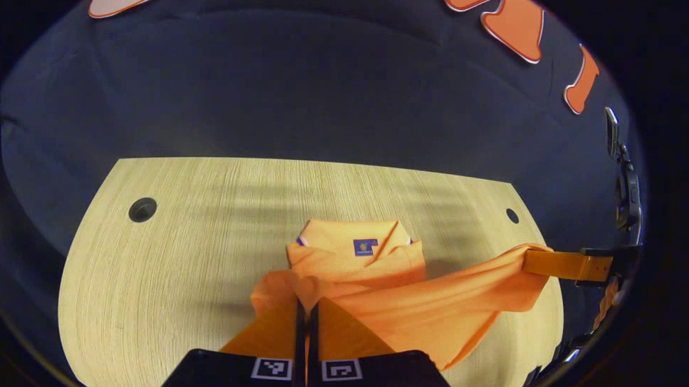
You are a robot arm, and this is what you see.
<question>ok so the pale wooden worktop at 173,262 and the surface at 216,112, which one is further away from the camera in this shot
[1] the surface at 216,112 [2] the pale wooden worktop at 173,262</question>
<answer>1</answer>
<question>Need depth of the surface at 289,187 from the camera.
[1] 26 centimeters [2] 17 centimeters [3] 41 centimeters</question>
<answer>3</answer>
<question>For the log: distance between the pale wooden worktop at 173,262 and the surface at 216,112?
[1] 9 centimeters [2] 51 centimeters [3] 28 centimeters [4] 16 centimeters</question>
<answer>3</answer>
